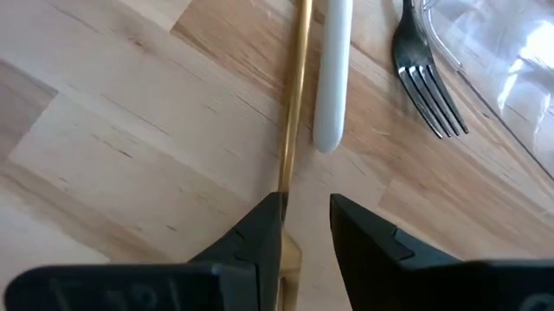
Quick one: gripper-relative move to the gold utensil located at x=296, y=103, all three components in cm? Left by 0.5 cm / up by 3.4 cm / forward by 2.8 cm
